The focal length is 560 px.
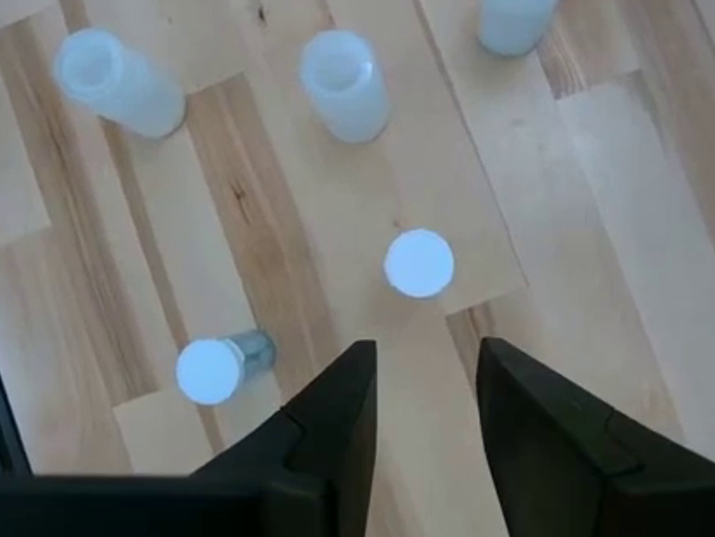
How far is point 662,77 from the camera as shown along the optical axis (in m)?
0.267

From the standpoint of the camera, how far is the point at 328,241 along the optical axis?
0.285m

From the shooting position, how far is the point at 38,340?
302mm

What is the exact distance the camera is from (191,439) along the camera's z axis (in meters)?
0.290

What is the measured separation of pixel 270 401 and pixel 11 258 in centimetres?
16.1

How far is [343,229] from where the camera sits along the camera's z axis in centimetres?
28.4

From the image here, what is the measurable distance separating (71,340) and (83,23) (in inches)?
6.67

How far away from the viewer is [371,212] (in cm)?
28.2

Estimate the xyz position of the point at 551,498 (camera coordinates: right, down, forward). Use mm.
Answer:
(24, 29, 69)

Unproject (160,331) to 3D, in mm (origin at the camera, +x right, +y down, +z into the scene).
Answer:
(-102, 33, 294)

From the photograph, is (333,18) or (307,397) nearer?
(307,397)

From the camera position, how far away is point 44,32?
30.7 centimetres

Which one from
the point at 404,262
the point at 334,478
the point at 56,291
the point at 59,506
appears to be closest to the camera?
the point at 59,506

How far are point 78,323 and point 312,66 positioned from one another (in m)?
0.184

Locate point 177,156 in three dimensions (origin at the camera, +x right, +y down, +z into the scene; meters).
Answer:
(-0.093, -0.058, 0.296)

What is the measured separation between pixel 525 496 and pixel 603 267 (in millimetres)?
215

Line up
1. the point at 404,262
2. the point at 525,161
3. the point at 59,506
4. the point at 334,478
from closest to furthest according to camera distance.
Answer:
the point at 59,506, the point at 334,478, the point at 404,262, the point at 525,161

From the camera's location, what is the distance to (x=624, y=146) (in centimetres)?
26.8

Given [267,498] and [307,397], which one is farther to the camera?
[307,397]

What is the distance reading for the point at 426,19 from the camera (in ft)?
0.924

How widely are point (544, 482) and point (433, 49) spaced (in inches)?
9.87

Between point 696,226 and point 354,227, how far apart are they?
16.5 centimetres
